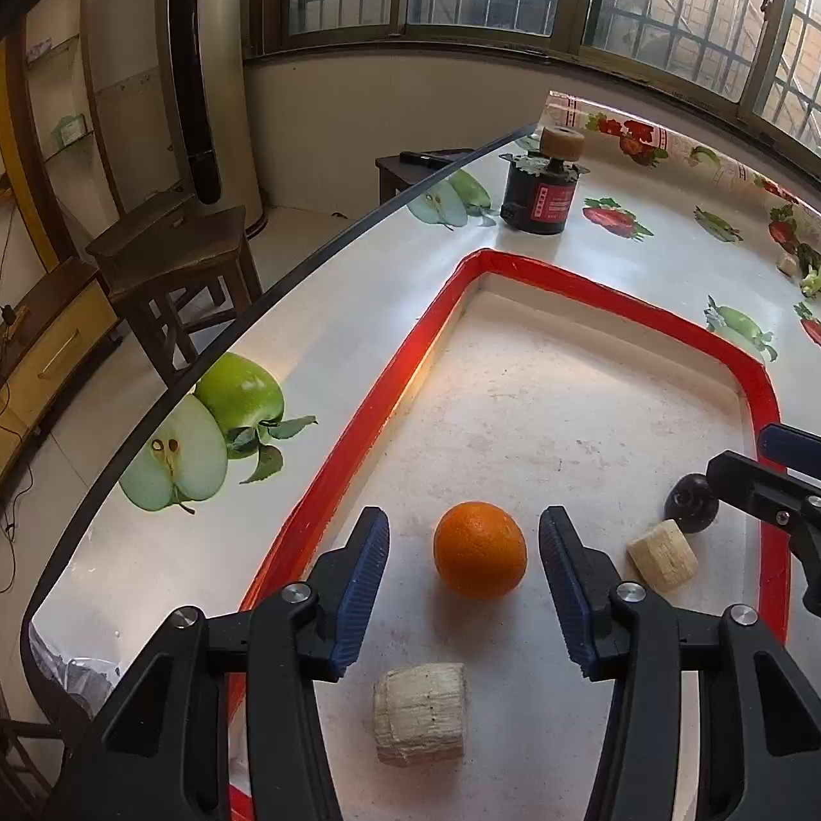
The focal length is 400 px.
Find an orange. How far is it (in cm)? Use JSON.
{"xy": [480, 548], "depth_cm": 12.3}
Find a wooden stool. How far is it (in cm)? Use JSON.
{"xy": [174, 263], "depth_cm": 70.6}
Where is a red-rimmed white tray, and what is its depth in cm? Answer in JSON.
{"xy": [379, 404], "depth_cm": 16.1}
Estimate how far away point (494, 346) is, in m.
0.216
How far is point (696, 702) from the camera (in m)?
0.116
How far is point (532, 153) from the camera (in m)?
0.293
